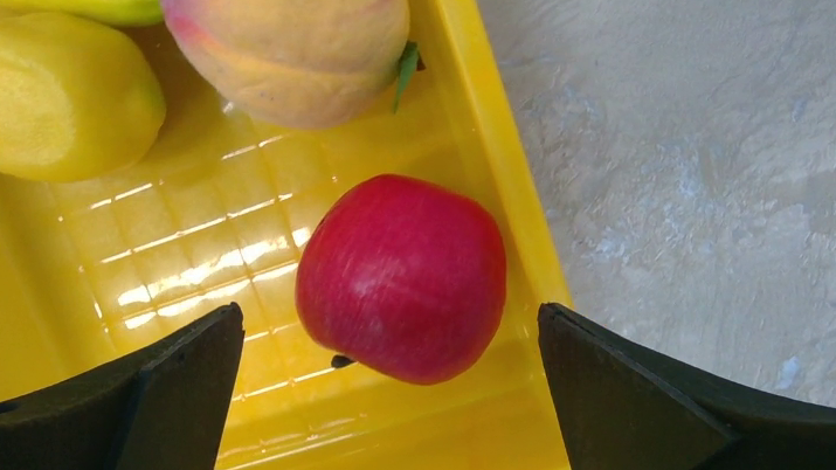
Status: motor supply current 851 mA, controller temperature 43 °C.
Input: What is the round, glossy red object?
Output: An apple, possibly artificial
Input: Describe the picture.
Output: A two-fingered black gripper is poised over a red apple in a yellow tray that also holds a peach-like fruit and other yellow and green items, on a grey surface.
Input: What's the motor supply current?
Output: The motor supply current is 851 mA.
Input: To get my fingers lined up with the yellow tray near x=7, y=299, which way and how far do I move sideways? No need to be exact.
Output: left by 0.18 m
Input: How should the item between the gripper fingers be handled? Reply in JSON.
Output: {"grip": "close both fingers evenly around the sides", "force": "gentle", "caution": "smooth rounded surface may slip", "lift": "straight up, clear of the raised rim"}
